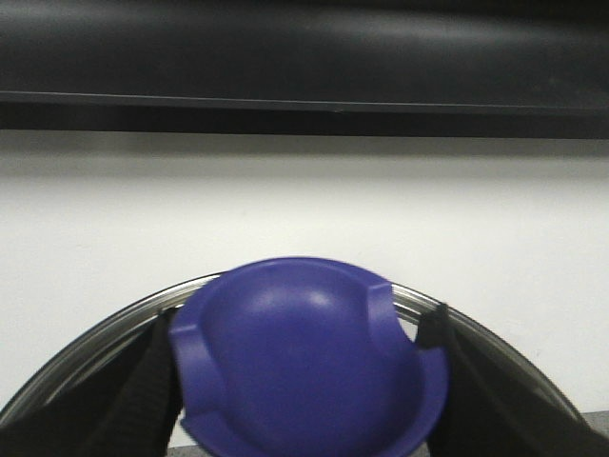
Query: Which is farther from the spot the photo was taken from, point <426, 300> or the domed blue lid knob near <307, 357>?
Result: point <426, 300>
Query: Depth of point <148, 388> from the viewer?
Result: about 0.085m
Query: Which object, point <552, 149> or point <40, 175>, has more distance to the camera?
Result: point <552, 149>
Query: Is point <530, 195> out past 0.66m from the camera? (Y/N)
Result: N
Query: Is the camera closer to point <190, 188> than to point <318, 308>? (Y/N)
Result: N
